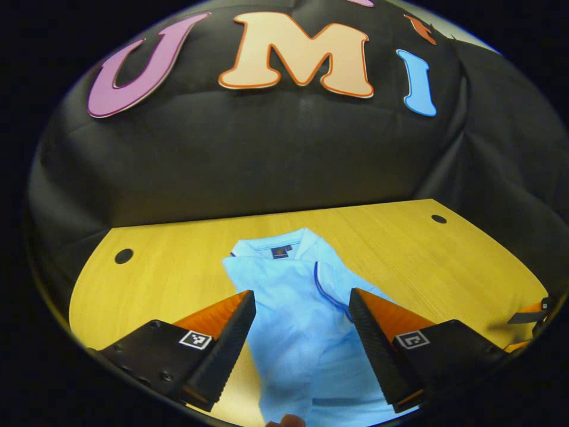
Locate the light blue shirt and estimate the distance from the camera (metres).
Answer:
[304, 321], 0.201 metres

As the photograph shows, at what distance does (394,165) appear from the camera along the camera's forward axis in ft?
1.471

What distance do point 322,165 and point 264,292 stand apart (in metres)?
0.318

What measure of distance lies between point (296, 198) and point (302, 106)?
0.782 feet

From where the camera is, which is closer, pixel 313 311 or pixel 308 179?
pixel 313 311

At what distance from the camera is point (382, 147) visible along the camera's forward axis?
0.410 meters

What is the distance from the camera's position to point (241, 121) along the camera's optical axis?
0.321m

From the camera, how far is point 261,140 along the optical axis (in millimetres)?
351

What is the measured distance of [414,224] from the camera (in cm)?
41.1

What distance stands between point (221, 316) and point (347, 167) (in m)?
0.425

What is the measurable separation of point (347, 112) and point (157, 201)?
0.479 m

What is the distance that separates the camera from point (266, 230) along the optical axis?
1.308 feet

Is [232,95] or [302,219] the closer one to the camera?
[232,95]

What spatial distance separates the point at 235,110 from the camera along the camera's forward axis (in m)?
0.305

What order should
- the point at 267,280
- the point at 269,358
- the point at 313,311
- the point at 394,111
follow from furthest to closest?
the point at 394,111, the point at 267,280, the point at 313,311, the point at 269,358

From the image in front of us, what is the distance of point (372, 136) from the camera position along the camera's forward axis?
1.272 feet

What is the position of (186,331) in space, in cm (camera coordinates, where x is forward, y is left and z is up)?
(7.0, 5.3, -6.7)

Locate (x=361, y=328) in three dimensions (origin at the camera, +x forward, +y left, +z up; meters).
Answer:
(0.099, -0.050, -0.089)
